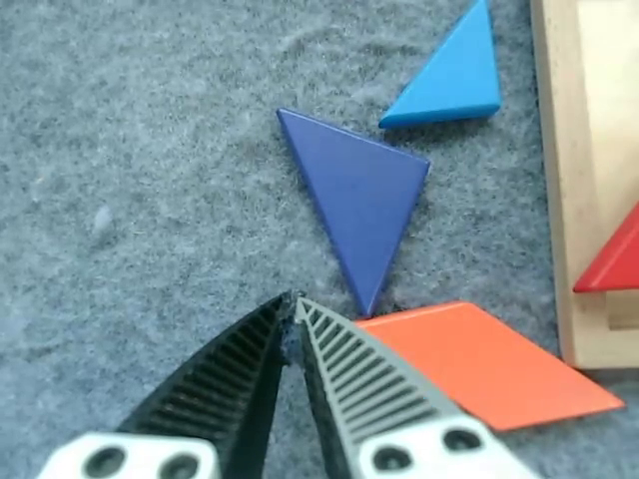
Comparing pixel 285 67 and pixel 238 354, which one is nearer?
pixel 238 354

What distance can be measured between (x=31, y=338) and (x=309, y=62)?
122 millimetres

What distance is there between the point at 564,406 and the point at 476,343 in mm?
27

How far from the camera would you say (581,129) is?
4.86 inches

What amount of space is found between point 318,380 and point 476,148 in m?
0.083

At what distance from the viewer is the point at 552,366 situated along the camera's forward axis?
11.8 centimetres

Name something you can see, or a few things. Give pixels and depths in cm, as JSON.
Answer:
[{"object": "light blue triangle", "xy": [454, 75], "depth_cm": 12.7}, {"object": "dark blue triangle", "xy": [359, 200], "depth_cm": 12.6}, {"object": "orange parallelogram", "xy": [479, 360], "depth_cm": 12.0}]

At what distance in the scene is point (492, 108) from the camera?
12.6 centimetres

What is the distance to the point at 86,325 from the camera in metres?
0.140

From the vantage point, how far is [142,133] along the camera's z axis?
0.143 meters

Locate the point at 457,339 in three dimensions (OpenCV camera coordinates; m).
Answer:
(0.037, 0.027, 0.121)

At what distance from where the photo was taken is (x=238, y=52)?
142 mm

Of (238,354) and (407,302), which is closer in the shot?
(238,354)

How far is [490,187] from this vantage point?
0.437 ft

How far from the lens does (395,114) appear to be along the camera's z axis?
127mm

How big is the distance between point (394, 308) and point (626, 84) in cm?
9.3

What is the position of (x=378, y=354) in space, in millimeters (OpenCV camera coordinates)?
(13, 25, 99)

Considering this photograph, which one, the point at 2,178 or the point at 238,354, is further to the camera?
the point at 2,178
